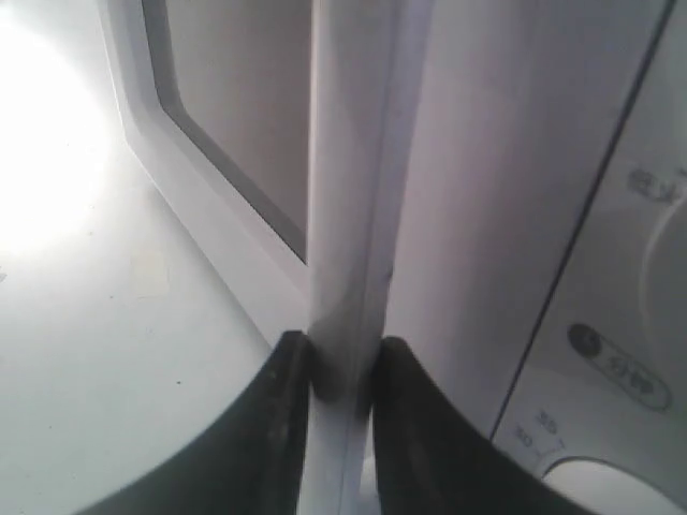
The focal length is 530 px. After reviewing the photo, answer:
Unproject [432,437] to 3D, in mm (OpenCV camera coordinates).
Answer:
(13, 29, 77)

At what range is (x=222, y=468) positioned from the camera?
6.7cm

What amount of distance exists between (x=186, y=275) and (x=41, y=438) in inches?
4.30

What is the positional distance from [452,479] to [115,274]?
27.2 centimetres

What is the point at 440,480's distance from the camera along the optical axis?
0.218 ft

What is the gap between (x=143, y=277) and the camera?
11.70 inches

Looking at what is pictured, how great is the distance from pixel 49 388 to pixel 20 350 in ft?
0.10

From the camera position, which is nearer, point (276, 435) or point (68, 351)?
point (276, 435)

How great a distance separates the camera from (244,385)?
24.0 cm

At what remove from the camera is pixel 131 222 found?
0.34m

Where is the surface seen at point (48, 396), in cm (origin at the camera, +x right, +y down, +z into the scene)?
(-12.7, 6.9, 23.1)

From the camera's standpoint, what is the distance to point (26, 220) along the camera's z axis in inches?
13.19

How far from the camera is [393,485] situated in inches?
3.42

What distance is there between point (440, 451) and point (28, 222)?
335mm

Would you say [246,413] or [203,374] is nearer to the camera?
[246,413]

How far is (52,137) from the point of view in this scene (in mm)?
423

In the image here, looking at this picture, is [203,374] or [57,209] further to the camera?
[57,209]
